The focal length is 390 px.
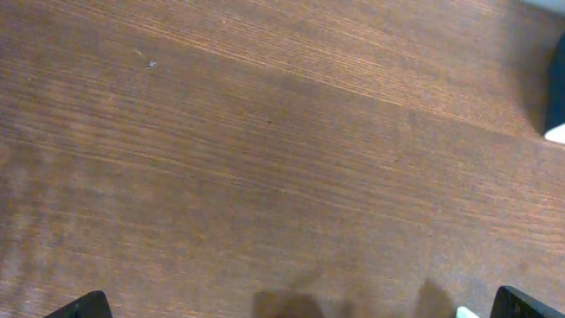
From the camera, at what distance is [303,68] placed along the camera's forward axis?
1.125 ft

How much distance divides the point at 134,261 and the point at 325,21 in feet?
0.851

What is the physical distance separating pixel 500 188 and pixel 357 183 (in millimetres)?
150

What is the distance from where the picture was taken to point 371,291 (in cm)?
32.7

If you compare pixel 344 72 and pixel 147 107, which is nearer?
pixel 147 107

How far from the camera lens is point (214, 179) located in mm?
316

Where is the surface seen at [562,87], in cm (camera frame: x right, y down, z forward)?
(27.6, -7.1, 36.5)

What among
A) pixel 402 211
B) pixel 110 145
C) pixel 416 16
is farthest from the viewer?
pixel 416 16

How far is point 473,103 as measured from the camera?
0.371 meters

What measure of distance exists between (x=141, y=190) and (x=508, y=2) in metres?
0.405

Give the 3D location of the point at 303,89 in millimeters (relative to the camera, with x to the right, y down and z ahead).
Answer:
(19, -60, 340)

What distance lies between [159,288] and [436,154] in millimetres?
268

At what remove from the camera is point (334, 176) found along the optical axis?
1.098 ft

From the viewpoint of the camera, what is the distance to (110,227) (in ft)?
0.974

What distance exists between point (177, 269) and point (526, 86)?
1.252ft

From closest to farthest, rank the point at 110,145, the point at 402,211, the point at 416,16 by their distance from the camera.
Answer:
1. the point at 110,145
2. the point at 402,211
3. the point at 416,16

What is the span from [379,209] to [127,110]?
22.6 cm

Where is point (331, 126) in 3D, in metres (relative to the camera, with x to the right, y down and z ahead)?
(0.043, -0.029, 0.340)

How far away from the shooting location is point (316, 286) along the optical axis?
1.046 ft

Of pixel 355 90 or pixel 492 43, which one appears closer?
pixel 355 90

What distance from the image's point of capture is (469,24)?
0.382 meters

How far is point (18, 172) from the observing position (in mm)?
291
